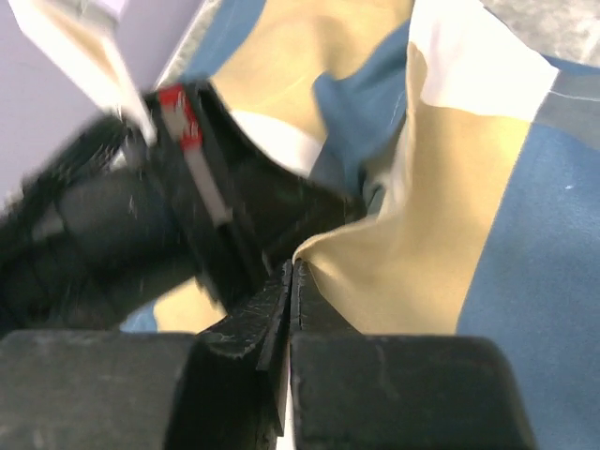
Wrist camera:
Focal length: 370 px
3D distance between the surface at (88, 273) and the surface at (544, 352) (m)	0.188
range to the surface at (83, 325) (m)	0.127
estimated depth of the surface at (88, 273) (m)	0.124
